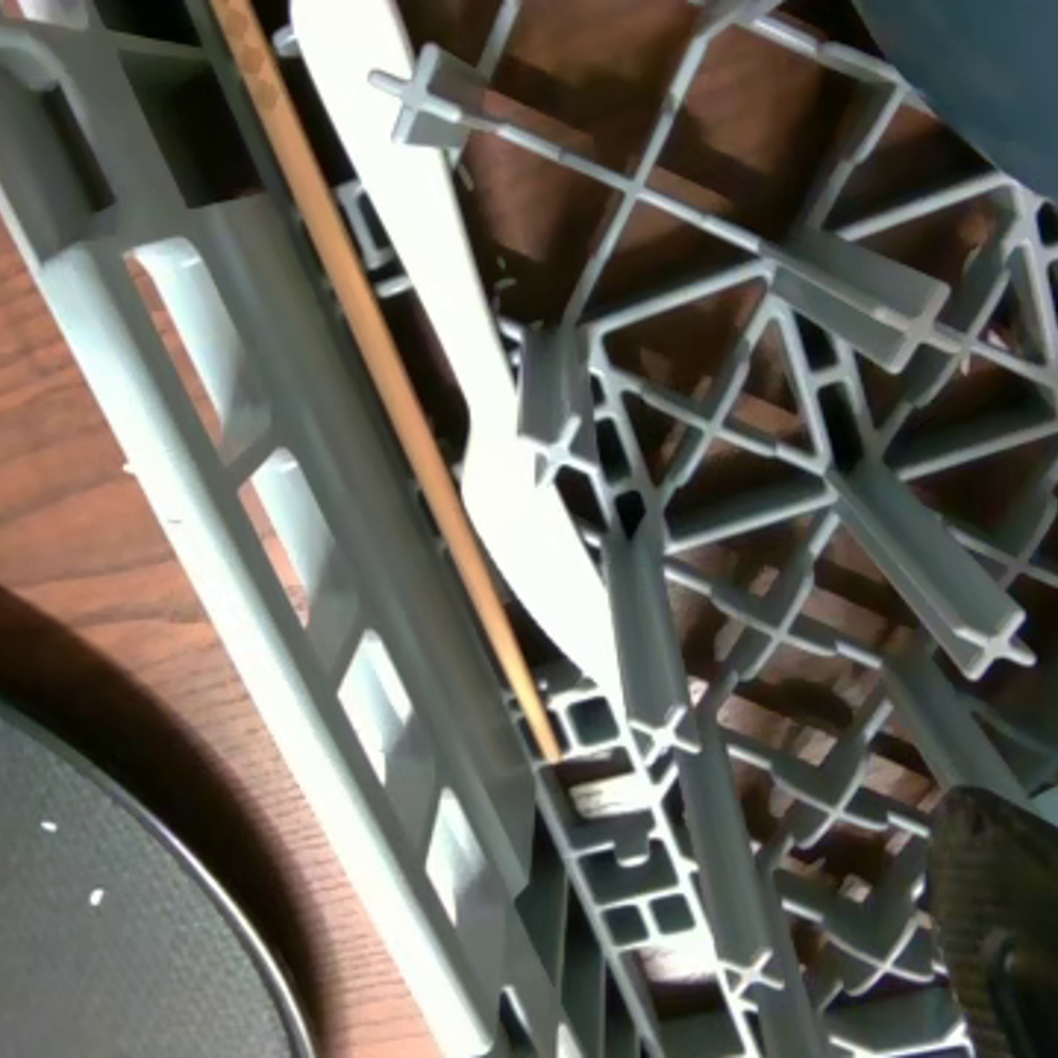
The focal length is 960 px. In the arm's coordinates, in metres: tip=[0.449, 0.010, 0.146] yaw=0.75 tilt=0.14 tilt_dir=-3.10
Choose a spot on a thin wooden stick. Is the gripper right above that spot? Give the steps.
Thin wooden stick: at (254, 54)
Going straight down, the gripper lands at: (505, 495)
Offset right in the picture ≈ -0.054 m
Offset up in the picture ≈ 0.090 m
Picture right, in the arm's axes = (cos(yaw), sin(yaw)) = (cos(0.75), sin(0.75)) = (0.732, 0.682)
Picture up, in the arm's axes = (-sin(yaw), cos(yaw)) = (-0.682, 0.732)
Move = offset right × picture right + offset up × picture up = -0.054 × (0.732, 0.682) + 0.090 × (-0.682, 0.732) = (-0.101, 0.029) m
New position = tip + move = (0.449, 0.010) + (-0.101, 0.029) = (0.348, 0.039) m
Length of the move = √((-0.101)² + 0.029²) = 0.105 m
Lined up (within 0.02 m)? 0.105 ≥ 0.02, so no
